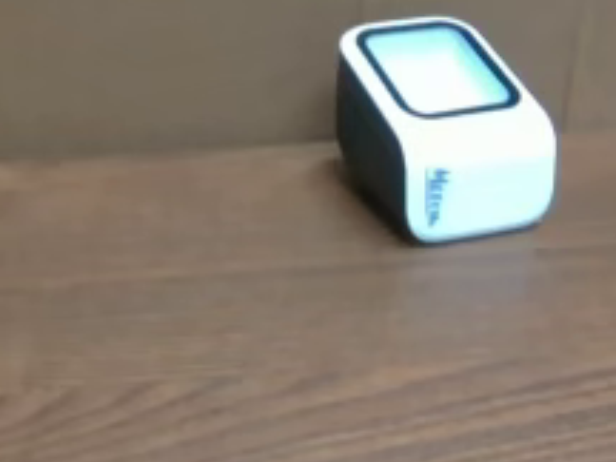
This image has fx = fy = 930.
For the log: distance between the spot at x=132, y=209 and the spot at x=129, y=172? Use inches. 2.2 inches
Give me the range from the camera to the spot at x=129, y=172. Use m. 0.594 metres
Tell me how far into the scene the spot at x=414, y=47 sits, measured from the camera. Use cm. 55.1 centimetres
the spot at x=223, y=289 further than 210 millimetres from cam Yes
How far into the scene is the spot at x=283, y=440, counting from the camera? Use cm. 37.1 centimetres
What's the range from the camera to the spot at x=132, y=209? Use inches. 21.4 inches
